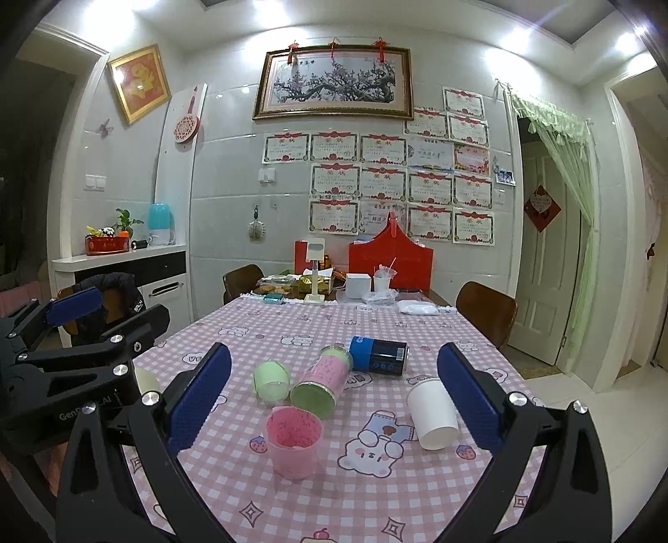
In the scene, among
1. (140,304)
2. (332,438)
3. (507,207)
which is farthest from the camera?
(507,207)

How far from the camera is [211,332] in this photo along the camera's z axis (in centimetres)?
61.4

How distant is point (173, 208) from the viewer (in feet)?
4.879

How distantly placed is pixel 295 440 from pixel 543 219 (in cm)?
247.7

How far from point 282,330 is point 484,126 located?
1611 millimetres

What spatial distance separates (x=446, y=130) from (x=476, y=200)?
0.452 meters

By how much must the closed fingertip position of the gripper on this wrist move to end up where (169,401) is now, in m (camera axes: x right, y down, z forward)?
(-0.056, 0.007, -0.063)

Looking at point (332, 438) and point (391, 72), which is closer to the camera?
point (332, 438)

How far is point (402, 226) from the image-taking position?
4.530 feet

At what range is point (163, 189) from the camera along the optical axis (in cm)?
146.8

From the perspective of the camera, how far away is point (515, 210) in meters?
1.276

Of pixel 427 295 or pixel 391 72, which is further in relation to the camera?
pixel 391 72

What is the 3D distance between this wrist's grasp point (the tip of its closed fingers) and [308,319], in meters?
0.644

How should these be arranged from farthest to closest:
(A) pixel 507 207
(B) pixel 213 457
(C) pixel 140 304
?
(A) pixel 507 207
(C) pixel 140 304
(B) pixel 213 457

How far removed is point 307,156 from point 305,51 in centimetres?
81.0

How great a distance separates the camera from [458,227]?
1.343m

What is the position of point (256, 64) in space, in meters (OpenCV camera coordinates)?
(-0.529, -1.441, 1.296)

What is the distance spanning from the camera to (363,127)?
4.317 feet

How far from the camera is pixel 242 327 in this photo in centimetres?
66.2

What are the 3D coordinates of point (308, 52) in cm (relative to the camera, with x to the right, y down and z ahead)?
(-16.2, -144.8, 124.0)

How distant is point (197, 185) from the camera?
1.475m

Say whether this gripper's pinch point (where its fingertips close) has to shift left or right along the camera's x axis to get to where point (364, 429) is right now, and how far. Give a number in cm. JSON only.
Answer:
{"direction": "right", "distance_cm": 4.3}

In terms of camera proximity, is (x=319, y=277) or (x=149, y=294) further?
(x=149, y=294)

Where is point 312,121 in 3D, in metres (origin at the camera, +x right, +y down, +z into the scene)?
(-0.120, -0.889, 1.341)

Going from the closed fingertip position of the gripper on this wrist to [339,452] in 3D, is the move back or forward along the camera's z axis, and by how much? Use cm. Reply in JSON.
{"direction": "forward", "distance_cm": 14.2}

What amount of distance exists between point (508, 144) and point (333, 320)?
1.536m

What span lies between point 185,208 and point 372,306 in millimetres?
1376
